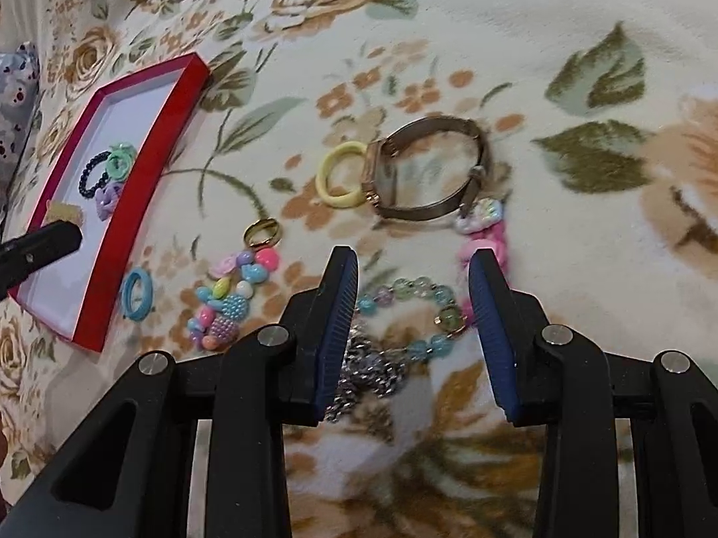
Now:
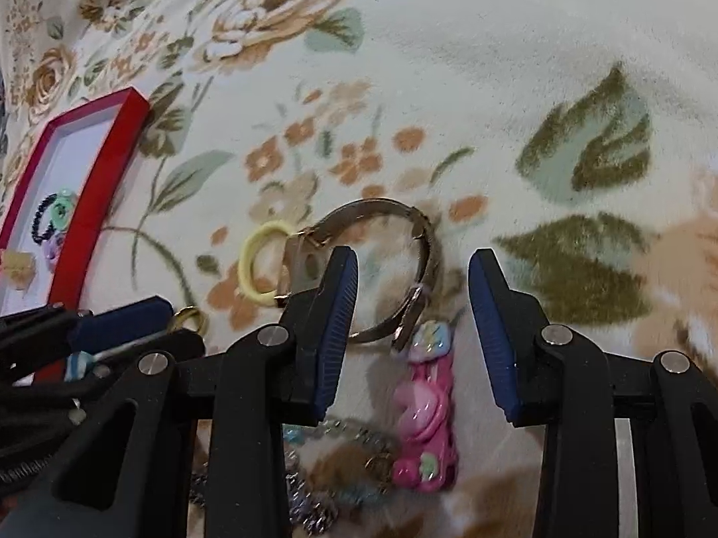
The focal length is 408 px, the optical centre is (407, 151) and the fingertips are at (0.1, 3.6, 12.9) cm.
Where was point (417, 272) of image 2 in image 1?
[474, 165]
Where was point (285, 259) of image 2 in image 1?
[363, 165]
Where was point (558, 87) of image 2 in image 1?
[575, 39]
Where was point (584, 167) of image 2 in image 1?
[596, 93]
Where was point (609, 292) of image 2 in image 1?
[620, 170]
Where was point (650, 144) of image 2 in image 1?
[645, 77]
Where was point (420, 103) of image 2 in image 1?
[468, 53]
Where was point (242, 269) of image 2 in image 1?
[319, 182]
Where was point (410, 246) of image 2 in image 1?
[466, 150]
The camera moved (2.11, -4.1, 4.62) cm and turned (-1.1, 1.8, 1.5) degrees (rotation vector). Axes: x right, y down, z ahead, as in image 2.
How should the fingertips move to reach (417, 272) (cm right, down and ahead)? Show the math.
Match in image 1: (474, 165)
Lens distortion: small
Without the rotation = (474, 165) rotated by (1.1, -1.8, -1.5) degrees = (461, 156)
Parallax in y = 156 - 272 = -116 px
Pixels from centre = 156 - 151 = 5 px
Depth = (focal length * move down - pixels from centre * move ahead) / parallax = (408 * (-4.1) - 5 * 4.62) / (-116) = (-1672.8 - 23.1) / (-116) = -1695.9 / (-116) = 14.6 cm
Right of the camera ~ 0.4 cm
Down from the camera ~ 4.5 cm
Offset = (right, down, depth) - fingertips = (0.4, 4.5, 14.6) - (0.1, 3.6, 12.9) = (0.3, 0.9, 1.7) cm
Would the fingertips close on that exact spot? maybe
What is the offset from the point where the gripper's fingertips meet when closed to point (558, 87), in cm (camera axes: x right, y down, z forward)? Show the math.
Match in image 1: (575, 39)
Lens distortion: too large to triangulate
Depth ~ 16.2 cm
Right of the camera ~ 6.4 cm
Down from the camera ~ -2.7 cm
Offset = (right, down, depth) - fingertips = (6.4, -2.7, 16.2) - (0.1, 3.6, 12.9) = (6.3, -6.3, 3.3) cm
Would the fingertips close on that exact spot? no
